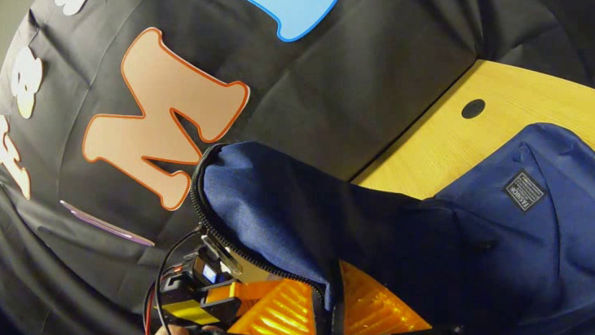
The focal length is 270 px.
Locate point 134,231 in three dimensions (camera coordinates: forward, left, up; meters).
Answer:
(0.666, 0.503, -0.227)

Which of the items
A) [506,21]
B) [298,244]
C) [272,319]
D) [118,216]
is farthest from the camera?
[118,216]

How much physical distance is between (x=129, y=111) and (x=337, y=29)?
1.677 feet

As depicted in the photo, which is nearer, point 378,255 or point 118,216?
point 378,255

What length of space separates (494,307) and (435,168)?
1.150 ft

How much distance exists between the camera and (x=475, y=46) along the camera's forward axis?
46.9 centimetres

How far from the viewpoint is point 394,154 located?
597 mm

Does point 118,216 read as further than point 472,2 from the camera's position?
Yes

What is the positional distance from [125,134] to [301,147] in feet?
1.438

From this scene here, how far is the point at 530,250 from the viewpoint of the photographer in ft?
0.558

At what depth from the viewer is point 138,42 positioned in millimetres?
453

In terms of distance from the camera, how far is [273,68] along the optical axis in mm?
495

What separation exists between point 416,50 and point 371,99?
169 mm

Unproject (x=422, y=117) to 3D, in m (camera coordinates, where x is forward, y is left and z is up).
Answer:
(0.578, -0.307, 0.138)

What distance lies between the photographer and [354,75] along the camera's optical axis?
19.61 inches

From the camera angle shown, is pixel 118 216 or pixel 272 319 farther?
pixel 118 216

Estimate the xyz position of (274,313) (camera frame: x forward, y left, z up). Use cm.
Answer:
(9.0, 1.1, -6.7)

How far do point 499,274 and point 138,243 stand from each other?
2.901ft

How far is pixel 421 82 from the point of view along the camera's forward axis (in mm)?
513

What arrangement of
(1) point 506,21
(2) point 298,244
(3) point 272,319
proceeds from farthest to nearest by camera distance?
(1) point 506,21
(2) point 298,244
(3) point 272,319

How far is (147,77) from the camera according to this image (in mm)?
487

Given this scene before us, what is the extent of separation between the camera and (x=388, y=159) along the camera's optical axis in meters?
0.605
